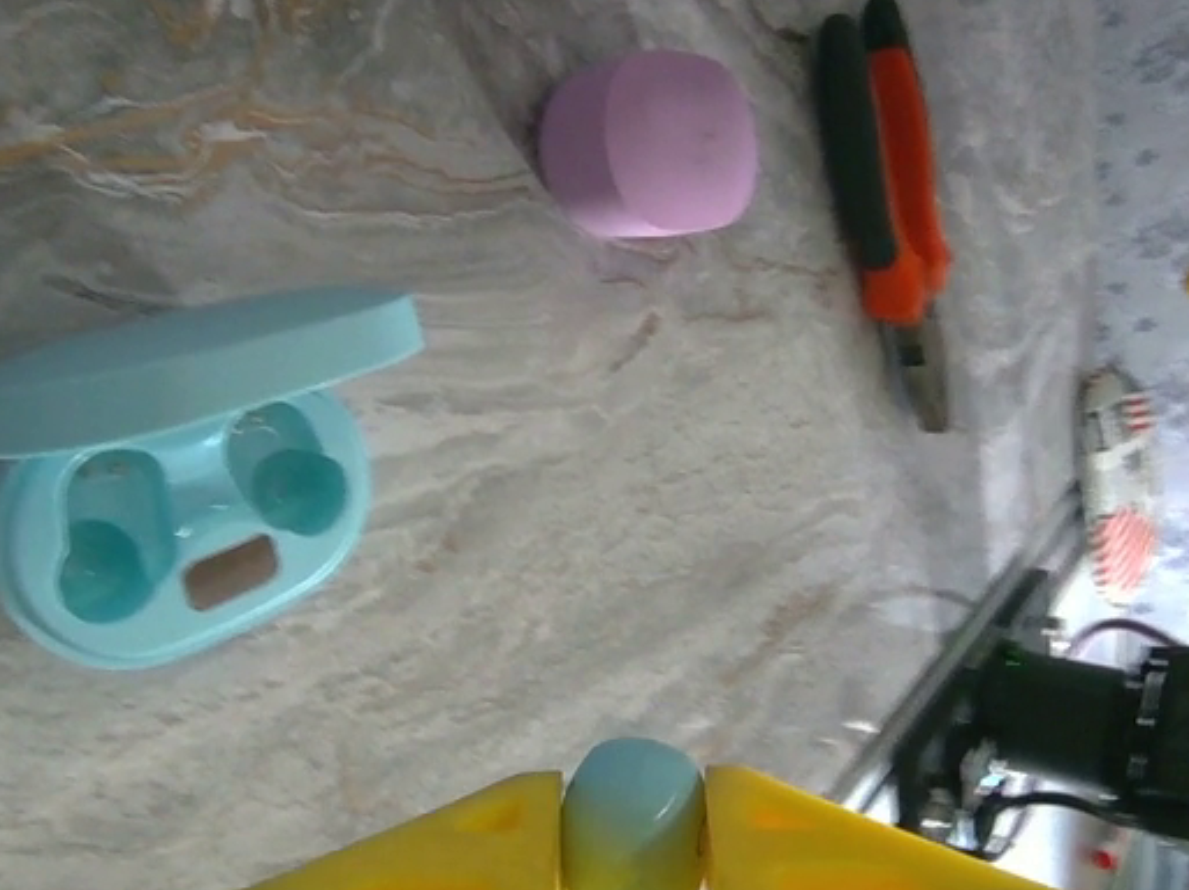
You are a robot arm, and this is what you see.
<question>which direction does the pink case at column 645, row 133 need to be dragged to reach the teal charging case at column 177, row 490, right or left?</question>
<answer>Left</answer>
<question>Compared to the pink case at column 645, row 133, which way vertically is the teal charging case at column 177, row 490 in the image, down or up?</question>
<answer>Down</answer>
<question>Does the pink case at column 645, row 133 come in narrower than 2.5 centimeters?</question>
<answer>No</answer>
